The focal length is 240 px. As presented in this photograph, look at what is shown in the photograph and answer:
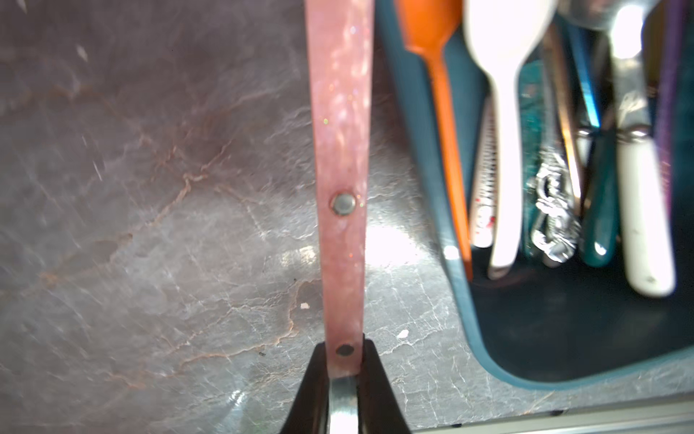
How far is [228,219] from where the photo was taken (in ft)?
0.50

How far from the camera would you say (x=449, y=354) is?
0.20 m

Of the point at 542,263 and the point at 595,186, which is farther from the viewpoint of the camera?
the point at 542,263

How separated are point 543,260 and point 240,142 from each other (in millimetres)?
200

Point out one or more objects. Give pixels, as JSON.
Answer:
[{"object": "spoon", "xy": [341, 169]}]

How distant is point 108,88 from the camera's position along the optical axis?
0.422 ft

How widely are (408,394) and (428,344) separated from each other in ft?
0.18

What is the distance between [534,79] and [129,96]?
0.21m

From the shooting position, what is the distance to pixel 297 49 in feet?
0.41

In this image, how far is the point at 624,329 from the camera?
12.6 centimetres

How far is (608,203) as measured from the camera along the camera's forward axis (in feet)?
0.42

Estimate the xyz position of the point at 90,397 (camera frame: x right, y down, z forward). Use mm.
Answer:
(-213, 143, 204)

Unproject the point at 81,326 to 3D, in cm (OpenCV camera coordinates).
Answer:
(-19.4, 7.7, 18.0)

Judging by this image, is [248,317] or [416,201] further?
[248,317]

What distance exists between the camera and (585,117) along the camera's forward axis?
12.3cm

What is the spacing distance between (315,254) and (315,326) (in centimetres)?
5.8

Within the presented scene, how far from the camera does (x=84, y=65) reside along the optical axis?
12.5 centimetres

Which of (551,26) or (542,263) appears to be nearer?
(551,26)
